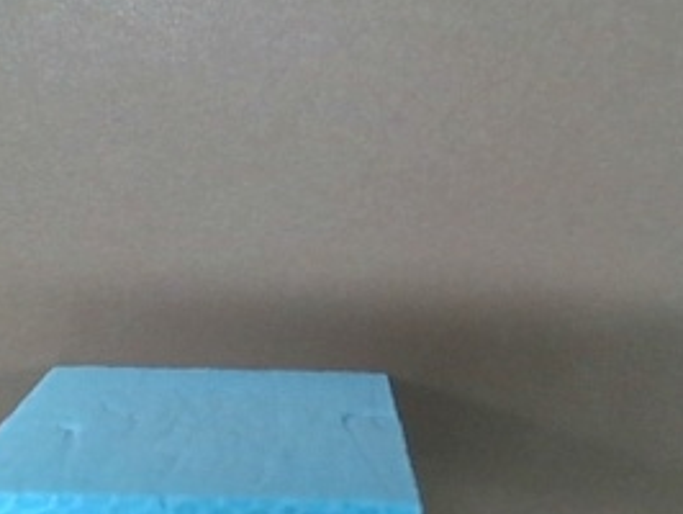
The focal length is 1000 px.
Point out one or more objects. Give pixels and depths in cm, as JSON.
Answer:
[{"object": "light blue block", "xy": [181, 507], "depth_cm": 12.0}]

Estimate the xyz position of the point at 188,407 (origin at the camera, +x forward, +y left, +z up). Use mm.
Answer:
(155, 24, -23)

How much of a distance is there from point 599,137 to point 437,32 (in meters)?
0.033

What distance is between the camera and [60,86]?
168mm

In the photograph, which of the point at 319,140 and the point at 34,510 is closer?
the point at 34,510

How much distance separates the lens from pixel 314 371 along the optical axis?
17.6 centimetres

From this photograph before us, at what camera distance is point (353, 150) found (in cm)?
17.1

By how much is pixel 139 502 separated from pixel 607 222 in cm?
9.5

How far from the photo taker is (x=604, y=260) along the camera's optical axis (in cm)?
17.5

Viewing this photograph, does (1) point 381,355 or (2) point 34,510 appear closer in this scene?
(2) point 34,510

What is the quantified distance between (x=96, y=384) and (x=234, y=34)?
64 mm

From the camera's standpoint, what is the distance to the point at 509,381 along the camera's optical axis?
177 mm

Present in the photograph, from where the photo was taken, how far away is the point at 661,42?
17.0cm

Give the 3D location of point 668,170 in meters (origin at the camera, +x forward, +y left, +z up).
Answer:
(0.173, -0.055, 0.015)

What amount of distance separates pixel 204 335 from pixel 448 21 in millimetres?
68

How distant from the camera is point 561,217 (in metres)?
0.173

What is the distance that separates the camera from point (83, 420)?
0.482 feet
